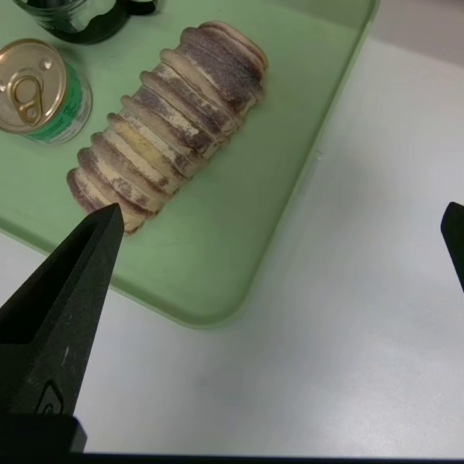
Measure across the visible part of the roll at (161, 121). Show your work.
Actual size ≈ 6.2 cm
Edges: (131, 96), (209, 160)
Size in pixels = sqrt((209 - 131)^2 + (160 - 96)^2) = 101 px
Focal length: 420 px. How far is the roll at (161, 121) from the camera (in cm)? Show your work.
Depth = focal length * actual size / size in pixels = 420 * 6.2 / 101 = 25.8 cm
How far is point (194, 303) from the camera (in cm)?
28.1
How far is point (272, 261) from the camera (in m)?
0.276
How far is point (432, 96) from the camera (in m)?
0.270
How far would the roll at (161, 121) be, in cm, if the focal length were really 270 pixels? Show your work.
Depth = focal length * actual size / size in pixels = 270 * 6.2 / 101 = 16.6 cm
